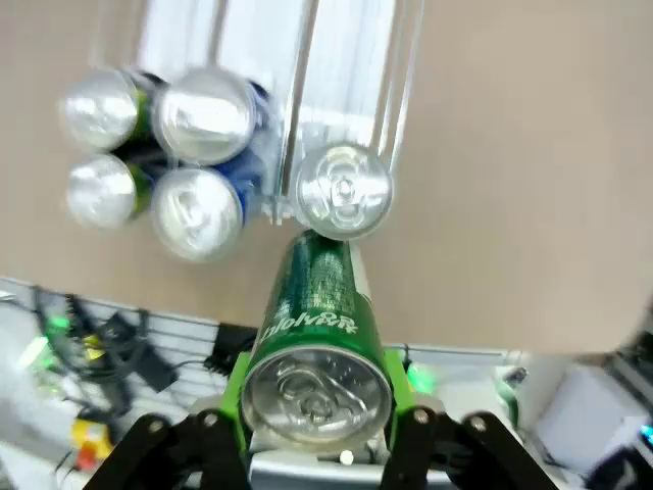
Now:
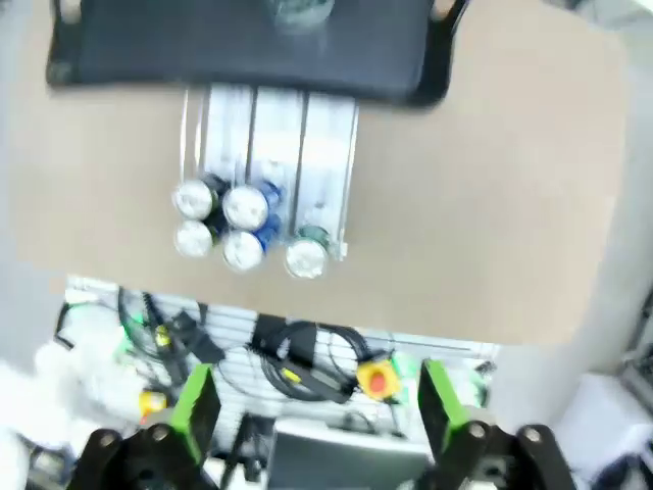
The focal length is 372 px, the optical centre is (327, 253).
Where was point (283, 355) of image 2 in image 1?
hidden
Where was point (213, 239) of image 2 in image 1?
[139, 192]
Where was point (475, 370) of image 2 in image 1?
[505, 379]
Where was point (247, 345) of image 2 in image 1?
[207, 361]
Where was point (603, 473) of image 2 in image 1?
[599, 468]
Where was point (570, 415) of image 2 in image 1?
[558, 408]
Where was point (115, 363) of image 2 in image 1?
[38, 383]
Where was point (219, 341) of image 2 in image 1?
[169, 354]
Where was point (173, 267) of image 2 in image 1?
[91, 252]
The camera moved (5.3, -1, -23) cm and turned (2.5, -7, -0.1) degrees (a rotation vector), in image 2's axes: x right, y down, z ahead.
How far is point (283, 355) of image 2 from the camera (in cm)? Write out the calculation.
Same point in image 1: hidden, so can't triangulate
Depth ≈ 78.5 cm
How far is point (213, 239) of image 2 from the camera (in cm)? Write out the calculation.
Same point in image 1: (139, 192)
Lens distortion: too large to triangulate
Depth ≈ 45.2 cm
